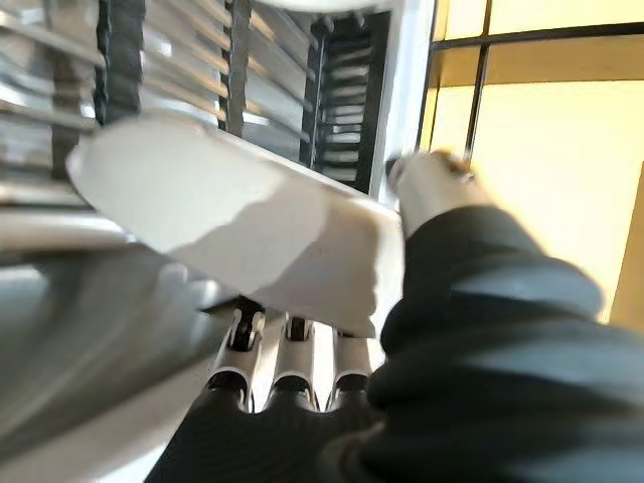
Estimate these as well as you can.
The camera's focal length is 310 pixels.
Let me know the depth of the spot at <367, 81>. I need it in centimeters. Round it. 30cm
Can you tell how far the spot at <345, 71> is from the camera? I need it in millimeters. 303mm
